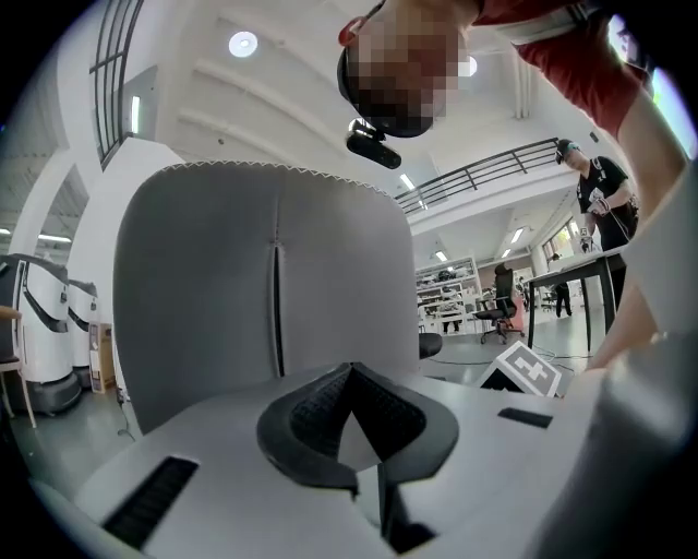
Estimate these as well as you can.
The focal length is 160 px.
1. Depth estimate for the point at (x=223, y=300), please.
Maybe 0.11 m.
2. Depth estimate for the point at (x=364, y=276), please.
Maybe 0.17 m.
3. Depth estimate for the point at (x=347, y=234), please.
Maybe 0.16 m.
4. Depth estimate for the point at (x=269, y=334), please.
Maybe 0.13 m.
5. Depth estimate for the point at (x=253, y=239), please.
Maybe 0.12 m.
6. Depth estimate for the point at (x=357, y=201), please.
Maybe 0.16 m.
